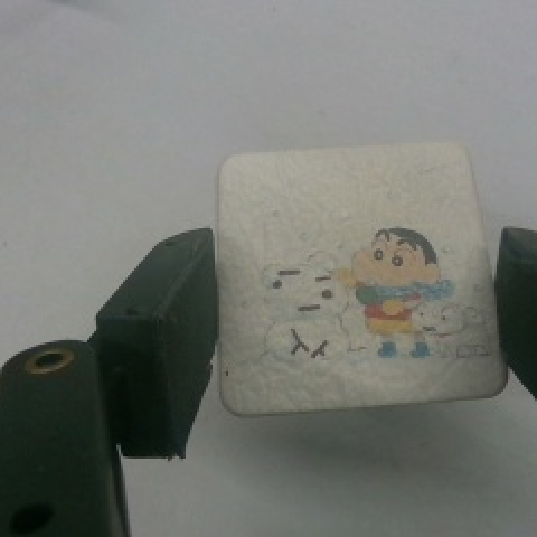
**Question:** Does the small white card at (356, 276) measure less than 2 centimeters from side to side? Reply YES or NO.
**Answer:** NO

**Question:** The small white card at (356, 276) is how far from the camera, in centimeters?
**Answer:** 8.9 centimeters, roughly.

